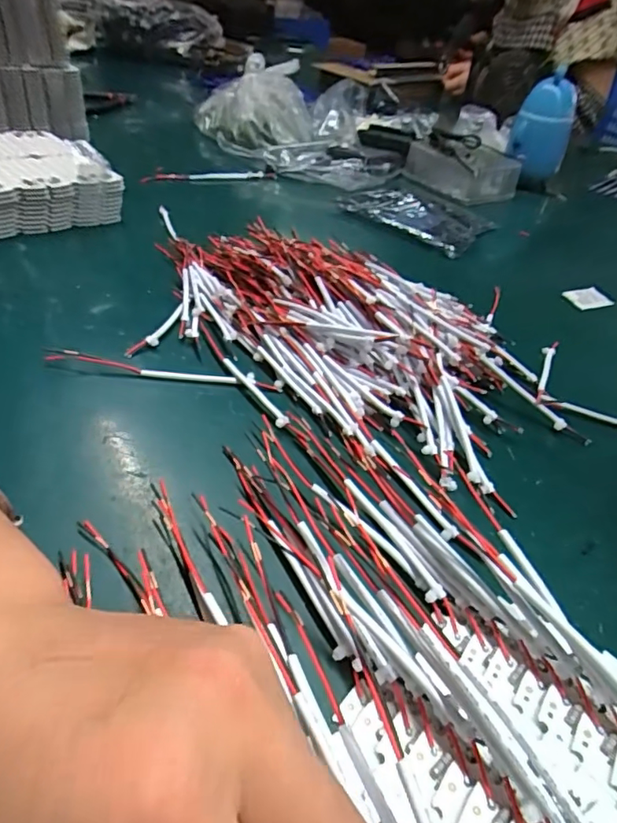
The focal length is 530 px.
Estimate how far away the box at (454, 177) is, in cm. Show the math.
Opposite edges: (405, 160), (516, 187)
True size ~ 15.9 cm
Apparent size = sqrt((516 - 405)**2 + (187 - 160)**2) = 114 px
Distance = focal length * true size / apparent size = 530 * 15.9 / 114 = 73.9 cm
